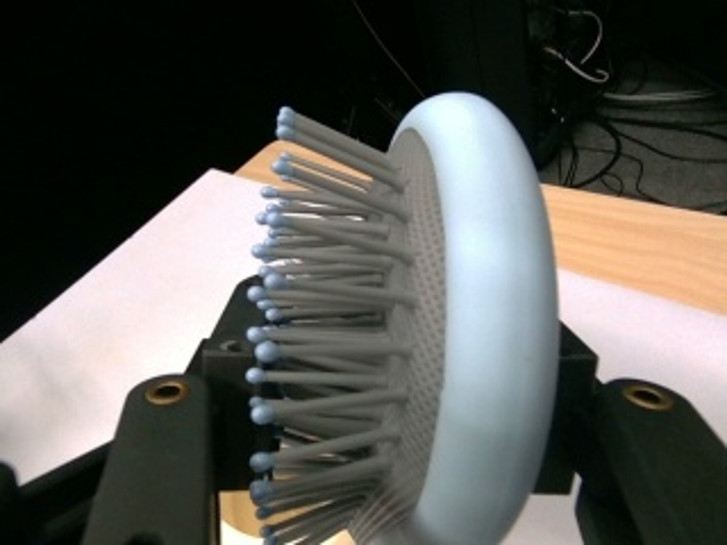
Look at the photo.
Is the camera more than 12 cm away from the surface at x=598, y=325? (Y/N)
Y.
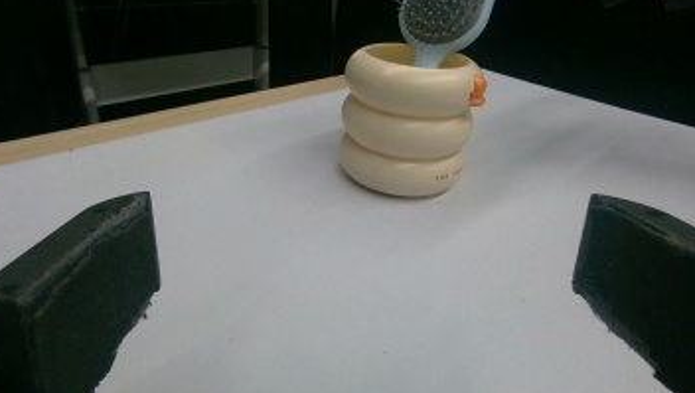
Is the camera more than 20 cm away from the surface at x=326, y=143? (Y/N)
Y.
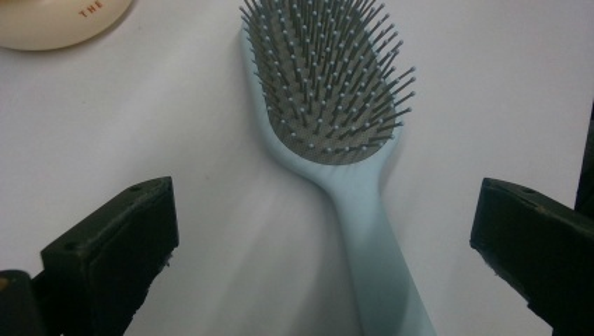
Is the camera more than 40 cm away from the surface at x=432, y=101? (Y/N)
N.
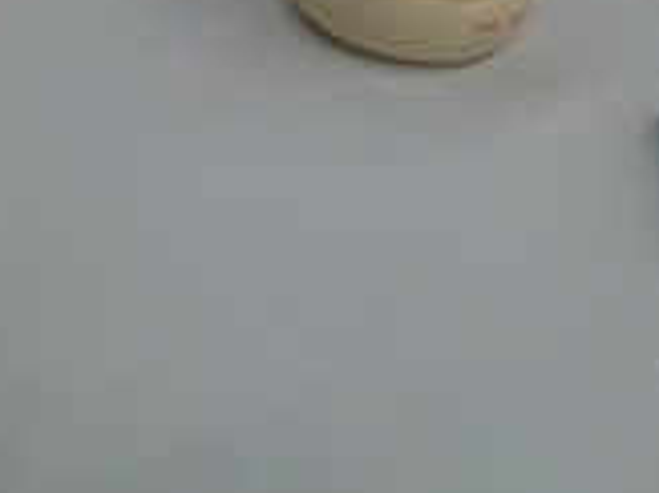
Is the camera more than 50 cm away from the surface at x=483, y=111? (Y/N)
N.
